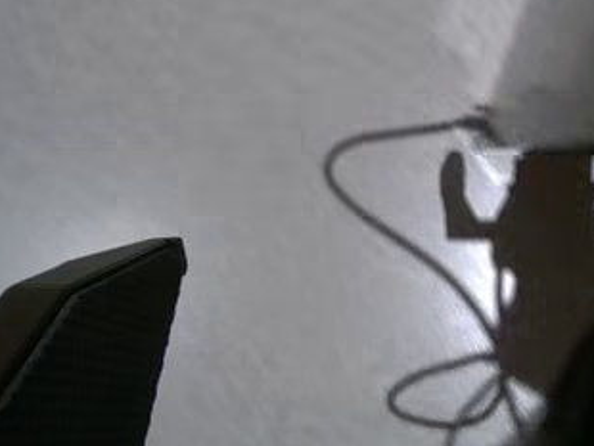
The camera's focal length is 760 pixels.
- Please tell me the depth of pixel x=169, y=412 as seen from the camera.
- 0.572 metres.
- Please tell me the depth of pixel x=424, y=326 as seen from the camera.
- 0.516 metres.
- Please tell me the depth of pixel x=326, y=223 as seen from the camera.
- 0.535 metres.
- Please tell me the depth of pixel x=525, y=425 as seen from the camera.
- 0.498 metres.
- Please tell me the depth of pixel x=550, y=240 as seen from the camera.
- 0.485 metres.
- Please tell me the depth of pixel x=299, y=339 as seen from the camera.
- 0.544 metres.
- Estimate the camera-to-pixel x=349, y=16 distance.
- 0.521 metres.
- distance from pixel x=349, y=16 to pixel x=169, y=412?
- 0.314 metres.
